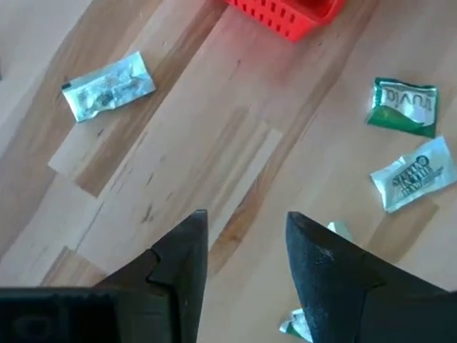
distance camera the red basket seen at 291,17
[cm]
18.8 cm

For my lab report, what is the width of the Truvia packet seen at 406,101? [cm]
3.5 cm

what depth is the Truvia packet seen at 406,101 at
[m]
0.223 m

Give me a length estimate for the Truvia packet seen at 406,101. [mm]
49 mm

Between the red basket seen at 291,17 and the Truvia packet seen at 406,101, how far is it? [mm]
107 mm

